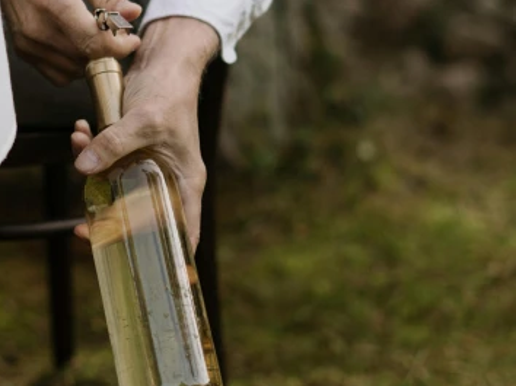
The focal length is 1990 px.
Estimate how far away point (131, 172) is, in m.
1.528
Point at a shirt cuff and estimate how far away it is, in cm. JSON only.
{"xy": [207, 2], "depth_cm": 168.8}
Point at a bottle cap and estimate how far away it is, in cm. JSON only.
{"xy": [105, 91], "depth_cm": 153.0}
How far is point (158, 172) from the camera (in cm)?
153.8
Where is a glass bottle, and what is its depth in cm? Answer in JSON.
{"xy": [149, 283], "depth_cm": 147.6}
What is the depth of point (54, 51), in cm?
161.4
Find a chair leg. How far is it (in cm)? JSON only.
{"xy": [210, 277], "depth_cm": 193.3}
